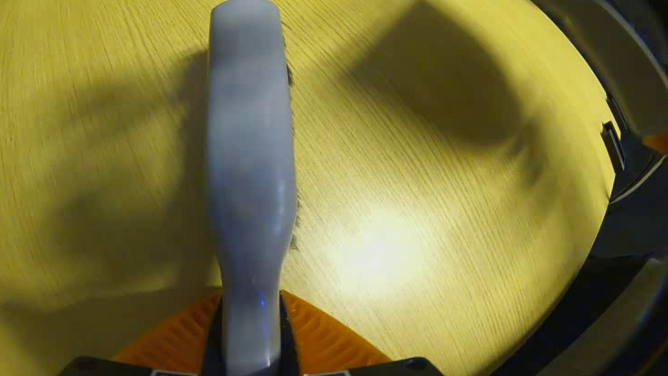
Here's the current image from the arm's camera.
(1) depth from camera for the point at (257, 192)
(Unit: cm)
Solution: 10.1 cm
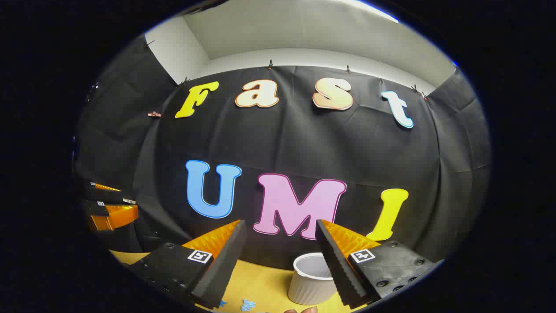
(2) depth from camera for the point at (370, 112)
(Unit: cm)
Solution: 49.6 cm
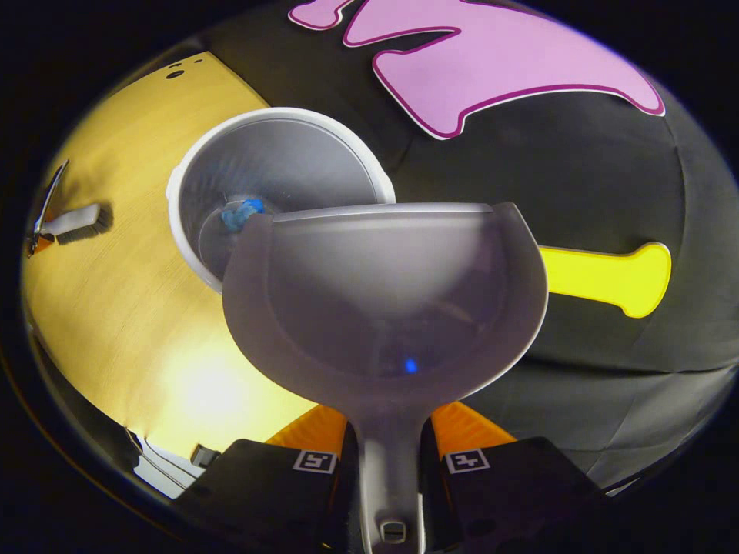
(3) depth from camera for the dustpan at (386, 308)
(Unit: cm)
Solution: 16.7 cm
